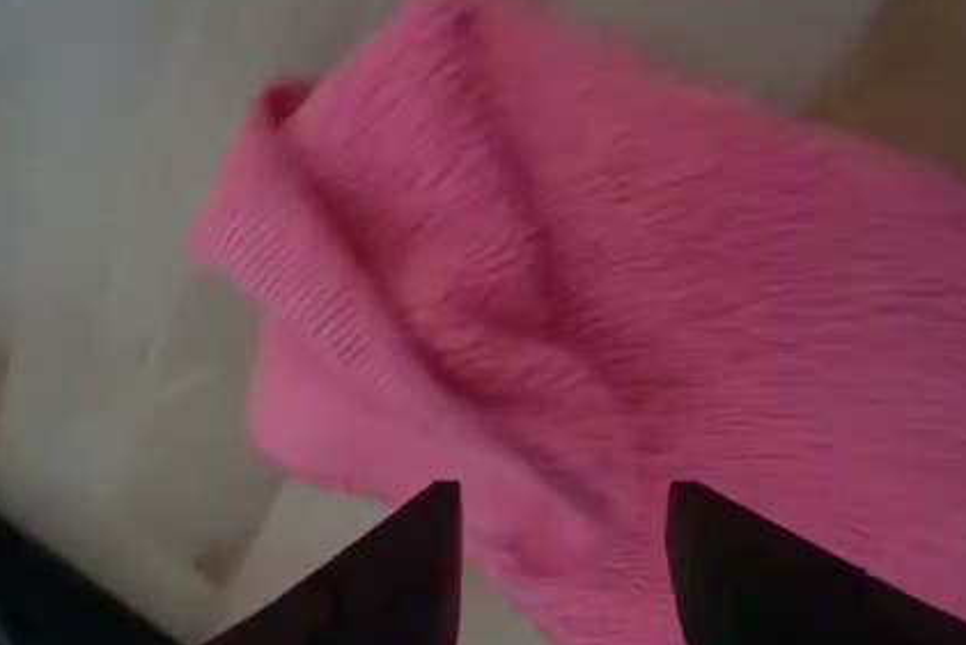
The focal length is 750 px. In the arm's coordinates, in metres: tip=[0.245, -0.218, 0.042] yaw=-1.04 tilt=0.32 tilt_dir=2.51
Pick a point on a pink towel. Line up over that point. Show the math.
Pink towel: at (611, 288)
Spot straight below the gripper: (627, 383)
Error right in the image ~ -0.005 m
Error up in the image ~ 0.019 m
Image right, in the arm's axes = (cos(yaw), sin(yaw)) = (cos(-1.04), sin(-1.04)) = (0.506, -0.862)
Image up, in the arm's axes = (-sin(yaw), cos(yaw)) = (0.862, 0.506)
Move = error right * image right + error up * image up = -0.005 * (0.506, -0.862) + 0.019 * (0.862, 0.506) = (0.014, 0.014) m
Goal = tip + move = (0.245, -0.218) + (0.014, 0.014) = (0.259, -0.204) m
Distance to move = sqrt(0.014**2 + 0.014**2) = 0.01980 m
Lined up before the move (within 0.02 m)? 0.01980 < 0.02, so yes
